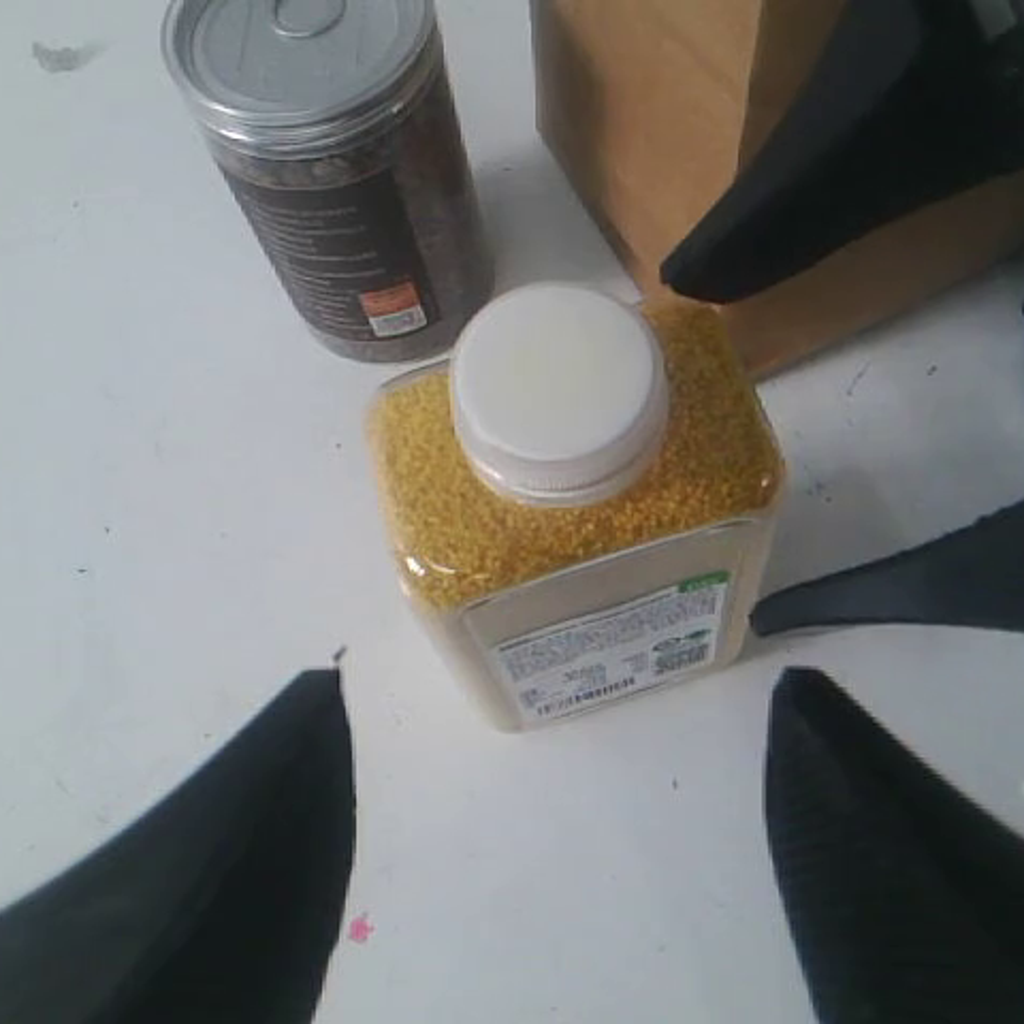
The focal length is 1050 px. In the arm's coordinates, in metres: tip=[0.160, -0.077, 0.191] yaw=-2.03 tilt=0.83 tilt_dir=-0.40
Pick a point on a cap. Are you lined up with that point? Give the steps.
Cap: at (560, 372)
Where the gripper would land if it went straight down: (590, 900)
Gap right in the image: about -0.002 m
Gap up in the image: about 0.074 m
Image right, in the arm's axes = (cos(yaw), sin(yaw)) = (cos(-2.03), sin(-2.03)) = (-0.443, -0.896)
Image up, in the arm's axes = (-sin(yaw), cos(yaw)) = (0.896, -0.443)
Move = gap right * image right + gap up * image up = -0.002 * (-0.443, -0.896) + 0.074 * (0.896, -0.443) = (0.067, -0.031) m
Target = tip + move = (0.160, -0.077) + (0.067, -0.031) = (0.227, -0.108) m
Distance to move = sqrt(0.067^2 + (-0.031)^2) = 0.074 m
Lined up (within 0.02 m)? 0.074 >= 0.02, so no
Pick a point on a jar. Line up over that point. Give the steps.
Jar: at (579, 470)
Where the gripper would land if it went straight down: (590, 900)
Gap right in the image: about 0.002 m
Gap up in the image: about 0.055 m
Image right, in the arm's axes = (cos(yaw), sin(yaw)) = (cos(-2.03), sin(-2.03)) = (-0.443, -0.896)
Image up, in the arm's axes = (-sin(yaw), cos(yaw)) = (0.896, -0.443)
Move = gap right * image right + gap up * image up = 0.002 * (-0.443, -0.896) + 0.055 * (0.896, -0.443) = (0.048, -0.026) m
Target = tip + move = (0.160, -0.077) + (0.048, -0.026) = (0.208, -0.103) m
Distance to move = sqrt(0.048^2 + (-0.026)^2) = 0.055 m
Lined up before the move (within 0.02 m)? 0.055 >= 0.02, so no
